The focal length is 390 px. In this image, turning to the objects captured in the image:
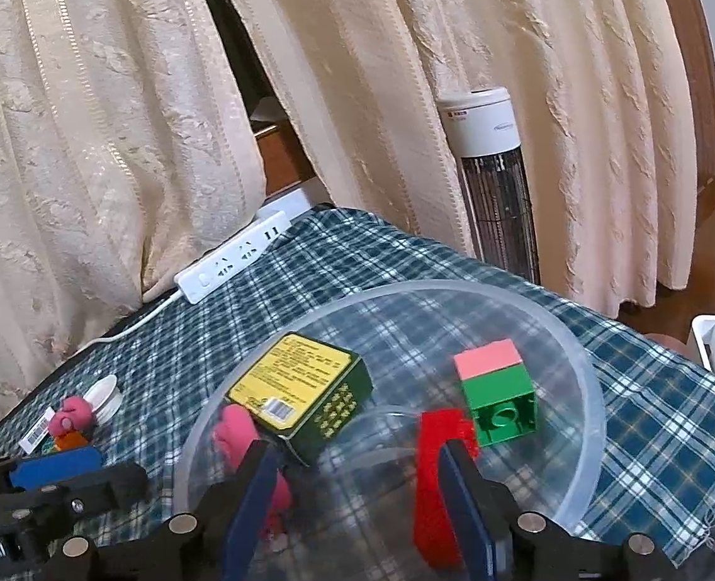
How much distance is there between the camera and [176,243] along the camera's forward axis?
1.807ft

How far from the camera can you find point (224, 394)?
0.225 m

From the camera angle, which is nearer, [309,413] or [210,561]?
[210,561]

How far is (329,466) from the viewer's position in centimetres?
19.7

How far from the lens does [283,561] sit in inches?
6.05

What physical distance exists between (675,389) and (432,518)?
0.143m

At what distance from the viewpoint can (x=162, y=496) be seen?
0.215m

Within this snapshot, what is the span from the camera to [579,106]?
0.719 meters

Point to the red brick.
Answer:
(435,496)

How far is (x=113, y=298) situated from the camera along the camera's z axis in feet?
1.686

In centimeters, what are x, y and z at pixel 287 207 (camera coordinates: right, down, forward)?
(-11.8, -14.3, 64.3)

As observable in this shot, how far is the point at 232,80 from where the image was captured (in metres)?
0.457

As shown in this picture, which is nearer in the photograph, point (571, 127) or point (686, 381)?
point (686, 381)

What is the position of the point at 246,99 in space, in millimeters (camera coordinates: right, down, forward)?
(-189, -337, 597)

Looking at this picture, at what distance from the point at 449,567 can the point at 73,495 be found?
0.155m

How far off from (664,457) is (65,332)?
0.746m

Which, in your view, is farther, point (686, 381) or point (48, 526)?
point (686, 381)

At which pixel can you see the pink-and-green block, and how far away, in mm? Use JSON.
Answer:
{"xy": [495, 401], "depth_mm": 157}

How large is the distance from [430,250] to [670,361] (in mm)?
240
